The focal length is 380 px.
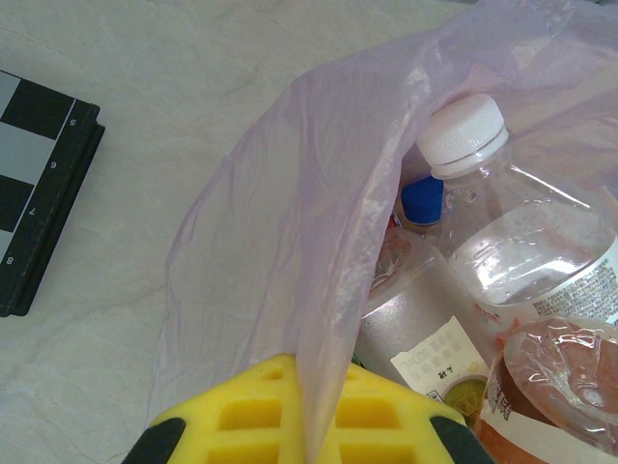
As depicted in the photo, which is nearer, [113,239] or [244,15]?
[113,239]

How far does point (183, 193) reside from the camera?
1.219 feet

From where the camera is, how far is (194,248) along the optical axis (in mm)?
365

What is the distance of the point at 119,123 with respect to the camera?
36.2 cm

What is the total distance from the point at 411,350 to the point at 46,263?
12.14 inches

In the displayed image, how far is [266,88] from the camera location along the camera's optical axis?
1.395 ft

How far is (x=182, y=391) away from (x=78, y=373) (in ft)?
0.284

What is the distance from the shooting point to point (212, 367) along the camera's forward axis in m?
0.335

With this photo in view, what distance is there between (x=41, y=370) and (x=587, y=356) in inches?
14.33

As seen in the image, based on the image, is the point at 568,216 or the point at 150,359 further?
the point at 150,359

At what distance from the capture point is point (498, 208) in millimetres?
155

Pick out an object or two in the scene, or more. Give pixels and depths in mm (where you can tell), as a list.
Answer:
- clear white-capped bottle (512, 232)
- black-and-white checkerboard (39, 183): 293 mm

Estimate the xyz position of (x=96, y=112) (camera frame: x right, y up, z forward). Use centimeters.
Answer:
(-17.5, 10.2, 31.7)

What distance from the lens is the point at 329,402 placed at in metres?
0.065

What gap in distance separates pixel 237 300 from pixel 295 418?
0.295 meters

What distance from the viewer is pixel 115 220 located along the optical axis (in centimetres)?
34.5

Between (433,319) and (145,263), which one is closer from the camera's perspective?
(433,319)

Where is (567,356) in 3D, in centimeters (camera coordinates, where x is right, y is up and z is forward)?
(9.5, -4.4, 13.5)
